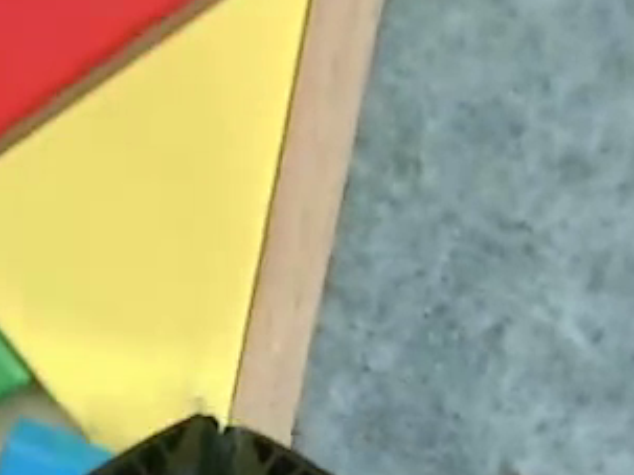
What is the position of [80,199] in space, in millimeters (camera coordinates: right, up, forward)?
(-33, 5, 132)

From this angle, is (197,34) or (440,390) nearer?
(197,34)

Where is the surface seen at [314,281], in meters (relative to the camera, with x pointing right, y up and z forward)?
(0.000, -0.006, 0.136)

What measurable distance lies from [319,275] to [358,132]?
2.2cm

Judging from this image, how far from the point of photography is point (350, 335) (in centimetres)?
14.5

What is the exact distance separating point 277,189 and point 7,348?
0.152 feet

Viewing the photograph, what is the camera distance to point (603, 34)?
5.33 inches

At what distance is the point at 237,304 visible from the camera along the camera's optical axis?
0.446 feet

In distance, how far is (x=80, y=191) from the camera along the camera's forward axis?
0.131 m

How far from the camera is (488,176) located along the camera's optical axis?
5.51 inches

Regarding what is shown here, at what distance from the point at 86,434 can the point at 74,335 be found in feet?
0.052

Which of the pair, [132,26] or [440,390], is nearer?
[132,26]

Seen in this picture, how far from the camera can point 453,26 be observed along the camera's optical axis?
0.443 ft

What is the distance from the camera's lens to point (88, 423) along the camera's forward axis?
139mm

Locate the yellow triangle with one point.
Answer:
[143,229]

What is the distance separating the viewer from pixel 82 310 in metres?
0.135
